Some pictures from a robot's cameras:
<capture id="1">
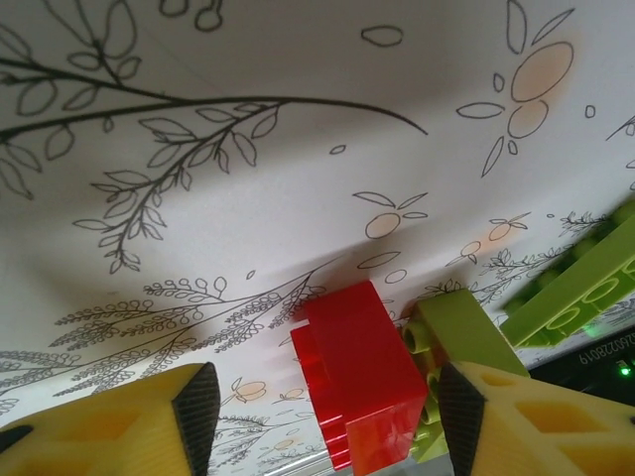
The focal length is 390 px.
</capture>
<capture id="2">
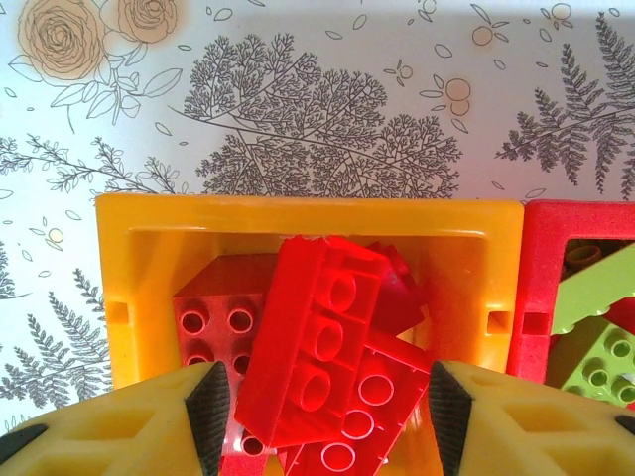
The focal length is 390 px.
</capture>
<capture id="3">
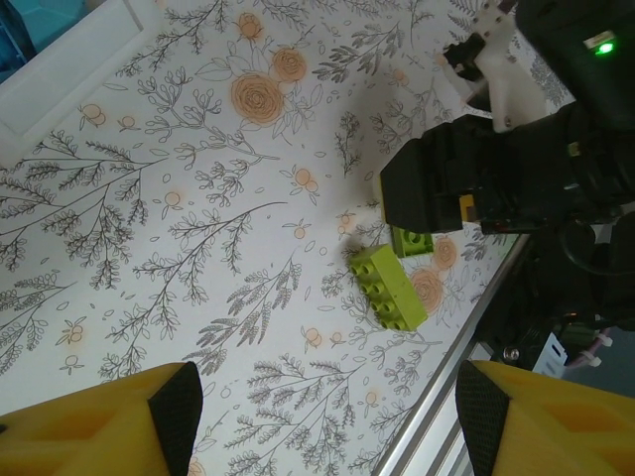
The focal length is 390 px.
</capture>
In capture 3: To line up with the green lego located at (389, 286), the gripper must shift right.
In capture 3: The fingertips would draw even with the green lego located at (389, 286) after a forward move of 0.16 m.
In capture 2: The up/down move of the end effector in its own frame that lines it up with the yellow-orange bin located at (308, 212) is 0.03 m up.
